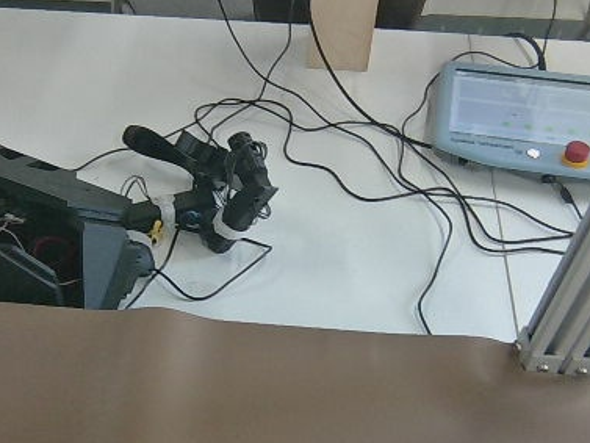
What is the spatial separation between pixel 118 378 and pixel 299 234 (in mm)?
341

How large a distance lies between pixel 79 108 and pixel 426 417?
68.8cm

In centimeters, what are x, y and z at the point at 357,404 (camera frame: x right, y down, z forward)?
(5.1, 15.0, 59.0)

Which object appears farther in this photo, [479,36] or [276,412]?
[479,36]

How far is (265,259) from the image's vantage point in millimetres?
844

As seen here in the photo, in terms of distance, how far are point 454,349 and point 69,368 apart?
330mm

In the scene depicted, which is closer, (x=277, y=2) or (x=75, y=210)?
(x=75, y=210)

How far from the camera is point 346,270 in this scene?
838mm

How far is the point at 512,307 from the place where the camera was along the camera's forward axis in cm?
80.9

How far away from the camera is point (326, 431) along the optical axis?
571mm

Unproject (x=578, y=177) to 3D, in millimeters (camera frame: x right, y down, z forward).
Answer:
(349, -53, 922)

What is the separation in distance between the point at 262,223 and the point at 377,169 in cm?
18.2

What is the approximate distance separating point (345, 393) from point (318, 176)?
0.41 metres

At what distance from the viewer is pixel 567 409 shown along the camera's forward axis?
0.60 metres

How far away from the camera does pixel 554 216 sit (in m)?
0.91

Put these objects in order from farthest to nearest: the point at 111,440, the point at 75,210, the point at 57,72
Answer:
the point at 57,72
the point at 75,210
the point at 111,440

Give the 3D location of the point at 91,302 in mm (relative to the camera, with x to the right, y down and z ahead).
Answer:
(-198, 79, 696)

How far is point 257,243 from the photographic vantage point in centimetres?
86.1

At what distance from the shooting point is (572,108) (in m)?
1.02

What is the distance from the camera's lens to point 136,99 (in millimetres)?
1055

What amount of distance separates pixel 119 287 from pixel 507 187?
51.0 cm

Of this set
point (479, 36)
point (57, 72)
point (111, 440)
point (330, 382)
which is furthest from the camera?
point (479, 36)
